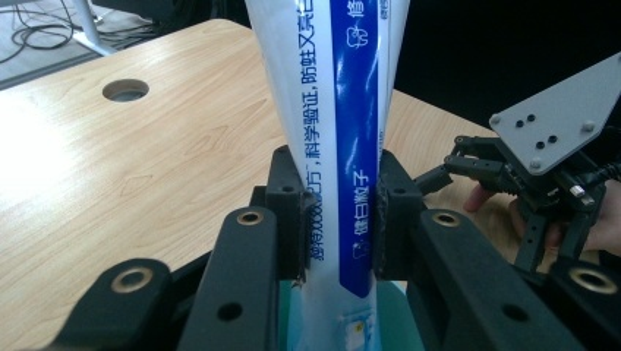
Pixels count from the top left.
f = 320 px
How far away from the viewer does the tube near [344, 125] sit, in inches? about 3.3 in
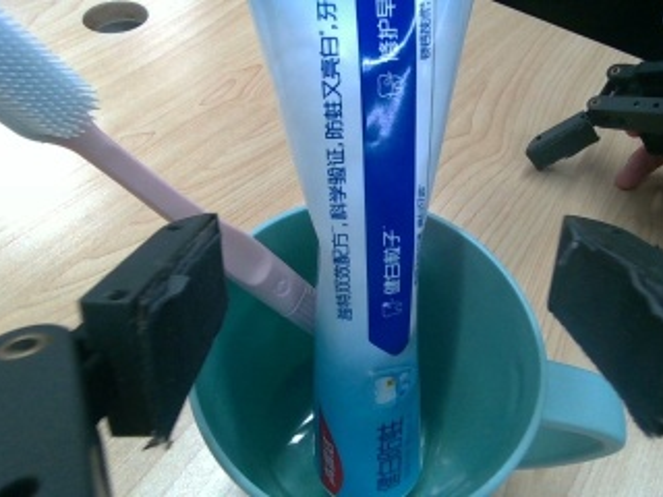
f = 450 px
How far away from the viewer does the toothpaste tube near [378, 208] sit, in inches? about 3.8 in
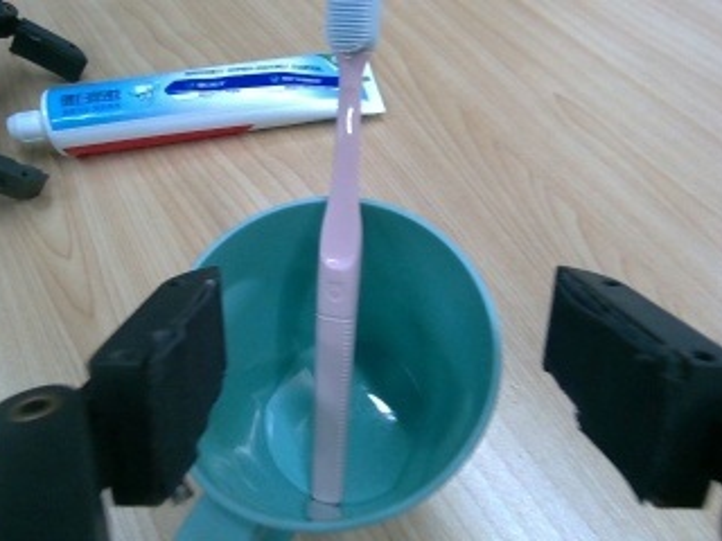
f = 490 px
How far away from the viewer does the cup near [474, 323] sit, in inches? about 5.0 in
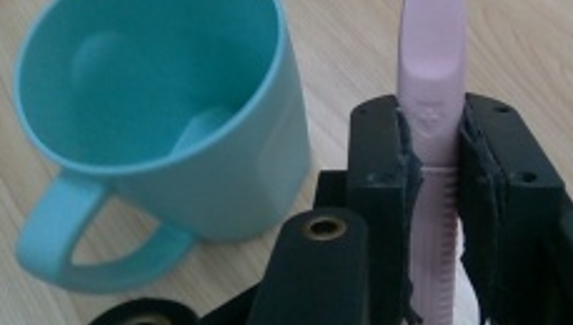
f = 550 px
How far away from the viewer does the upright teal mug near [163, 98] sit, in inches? about 10.1 in
